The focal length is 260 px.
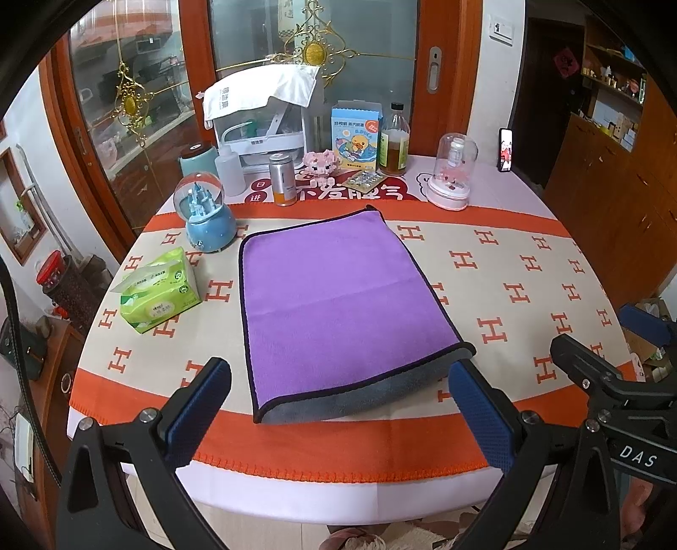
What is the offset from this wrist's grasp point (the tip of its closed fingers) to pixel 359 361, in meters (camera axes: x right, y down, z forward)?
(0.029, 0.060, 0.191)

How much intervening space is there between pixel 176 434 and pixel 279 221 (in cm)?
48.2

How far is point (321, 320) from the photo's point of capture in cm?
35.9

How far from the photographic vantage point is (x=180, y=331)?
1.147ft

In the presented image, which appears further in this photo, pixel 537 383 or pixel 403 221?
pixel 403 221

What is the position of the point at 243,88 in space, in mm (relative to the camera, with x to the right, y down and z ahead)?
(-222, -474, 459)

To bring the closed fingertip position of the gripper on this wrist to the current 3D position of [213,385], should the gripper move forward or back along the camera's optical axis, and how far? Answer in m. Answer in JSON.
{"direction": "back", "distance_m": 0.038}

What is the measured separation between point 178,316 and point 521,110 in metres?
3.69

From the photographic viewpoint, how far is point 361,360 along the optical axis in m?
0.32

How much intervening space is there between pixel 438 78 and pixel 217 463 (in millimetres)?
991

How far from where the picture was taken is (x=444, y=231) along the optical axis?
1.598 ft

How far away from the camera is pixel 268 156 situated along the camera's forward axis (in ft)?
2.08

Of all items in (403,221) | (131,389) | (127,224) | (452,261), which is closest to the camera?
(131,389)

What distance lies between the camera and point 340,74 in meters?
0.57

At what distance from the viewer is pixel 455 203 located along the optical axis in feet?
1.70

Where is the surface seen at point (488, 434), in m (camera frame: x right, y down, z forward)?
(0.054, 0.053, 0.071)

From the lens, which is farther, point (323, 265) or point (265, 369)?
point (323, 265)

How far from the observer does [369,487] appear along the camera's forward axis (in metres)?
0.22

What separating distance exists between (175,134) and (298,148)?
60.3 cm

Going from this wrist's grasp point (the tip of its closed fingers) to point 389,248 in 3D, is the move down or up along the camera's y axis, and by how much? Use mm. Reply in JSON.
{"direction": "up", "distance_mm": 101}

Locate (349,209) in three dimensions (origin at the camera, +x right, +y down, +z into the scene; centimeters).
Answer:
(2.7, -16.1, 53.0)

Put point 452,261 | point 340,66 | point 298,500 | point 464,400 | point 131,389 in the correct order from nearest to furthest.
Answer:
point 464,400, point 298,500, point 131,389, point 452,261, point 340,66

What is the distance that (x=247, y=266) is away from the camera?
1.384ft

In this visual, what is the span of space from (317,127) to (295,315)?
1.829ft

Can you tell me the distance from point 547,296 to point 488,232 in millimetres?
191

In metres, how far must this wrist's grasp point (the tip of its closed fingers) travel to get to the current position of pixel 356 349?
0.21
